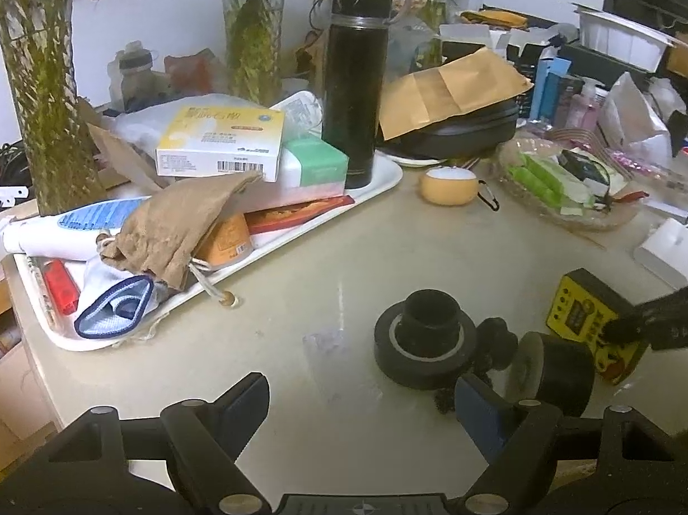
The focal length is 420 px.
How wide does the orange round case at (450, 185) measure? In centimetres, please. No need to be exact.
~5 centimetres
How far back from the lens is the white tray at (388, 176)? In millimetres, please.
~491 millimetres
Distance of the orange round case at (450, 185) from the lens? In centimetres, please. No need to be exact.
~45 centimetres
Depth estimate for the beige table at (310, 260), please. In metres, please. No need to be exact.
~0.38 metres
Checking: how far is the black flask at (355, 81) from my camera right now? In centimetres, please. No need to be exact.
~40 centimetres
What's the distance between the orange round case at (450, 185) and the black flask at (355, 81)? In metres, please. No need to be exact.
~0.16 metres
